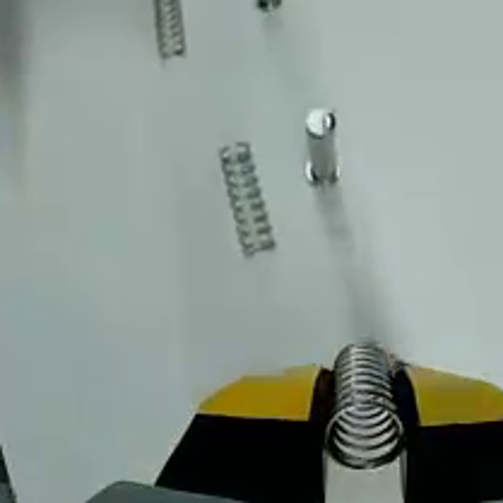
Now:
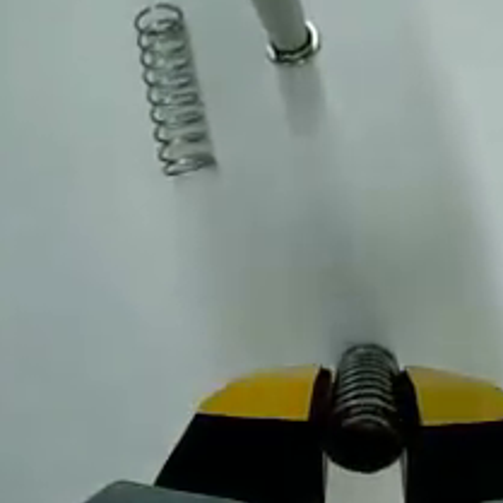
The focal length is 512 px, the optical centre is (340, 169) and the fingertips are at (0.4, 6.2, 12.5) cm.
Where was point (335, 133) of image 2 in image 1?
[356, 230]
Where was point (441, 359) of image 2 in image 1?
[440, 366]
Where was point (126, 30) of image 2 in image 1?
[206, 158]
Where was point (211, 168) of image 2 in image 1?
[271, 250]
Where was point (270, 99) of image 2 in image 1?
[310, 207]
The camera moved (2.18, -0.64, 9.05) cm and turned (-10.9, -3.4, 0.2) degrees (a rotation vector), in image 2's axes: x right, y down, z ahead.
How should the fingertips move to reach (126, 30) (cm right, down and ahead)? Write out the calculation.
Match in image 1: (206, 158)
Lens distortion: too large to triangulate
Depth ≈ 16.2 cm
Right of the camera ≈ -7.4 cm
Down from the camera ≈ -4.9 cm
Offset = (right, down, depth) − fingertips = (-7.4, -4.9, 16.2) − (0.4, 6.2, 12.5) = (-7.8, -11.1, 3.7) cm
Between the fingers? no
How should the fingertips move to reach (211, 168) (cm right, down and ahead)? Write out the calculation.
Match in image 1: (271, 250)
Lens distortion: small
Corrected for the turn = (271, 250) rotated by (10.9, 3.4, -0.2) degrees = (303, 152)
Shift in x = 303 − 211 = 92 px
Pixels from centre = 303 − 340 = -37 px
Depth = (focal length × move right − pixels from centre × move ahead) ÷ shift = (512 × 2.18 − (-37) × 9.05) ÷ 92 = (1116.16 − (-334.85)) ÷ 92 = 1451.01 ÷ 92 = 15.8 cm
Right of the camera = (x − centre x) × depth ÷ focal length = (211 − 340) × 15.8 ÷ 512 = -4.0 cm
Down from the camera = (y − centre y) × depth ÷ focal length = (168 − 169) × 15.8 ÷ 512 = 0.0 cm
Offset = (right, down, depth) − fingertips = (-4.0, 0.0, 15.8) − (0.4, 6.2, 12.5) = (-4.4, -6.2, 3.3) cm
Between the fingers? no
